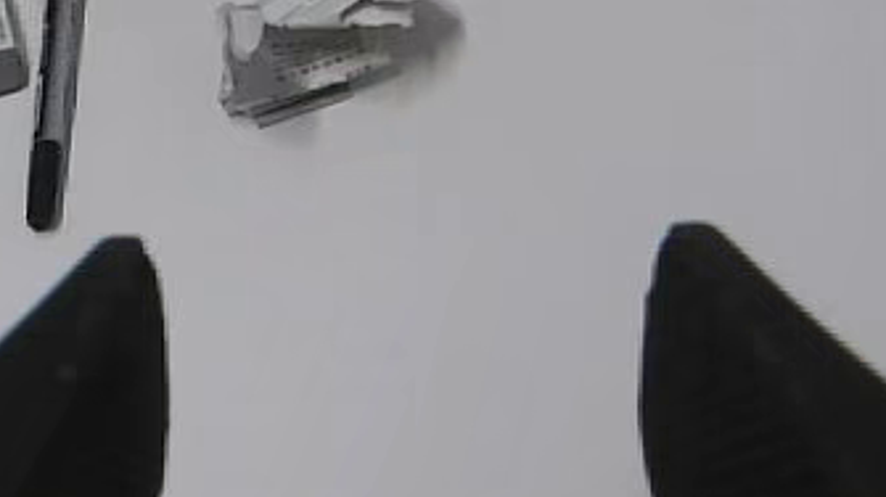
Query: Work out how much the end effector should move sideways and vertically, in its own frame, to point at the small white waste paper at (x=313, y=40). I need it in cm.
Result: 2.5 centimetres left, then 9.1 centimetres down
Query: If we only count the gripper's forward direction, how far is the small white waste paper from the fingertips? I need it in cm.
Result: 27.6 centimetres
